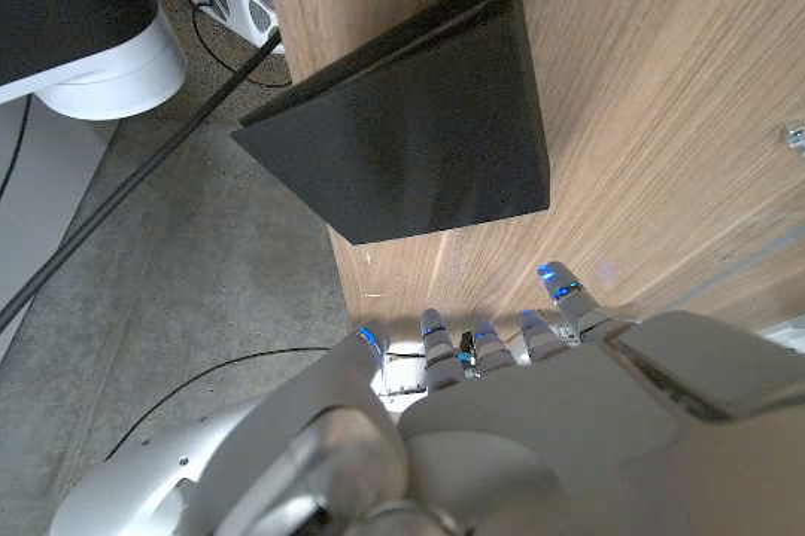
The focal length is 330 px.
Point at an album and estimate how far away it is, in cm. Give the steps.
Location: (404, 142)
Endpoints: (248, 152), (536, 97)
Span in pixels = sqrt((536 - 248)^2 + (152 - 97)^2) = 293 px
Actual span: about 17.3 cm
Depth = focal length * actual span / span in pixels = 330 * 17.3 / 293 = 19.5 cm
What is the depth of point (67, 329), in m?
0.85
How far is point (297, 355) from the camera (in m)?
0.90
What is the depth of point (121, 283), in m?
0.91
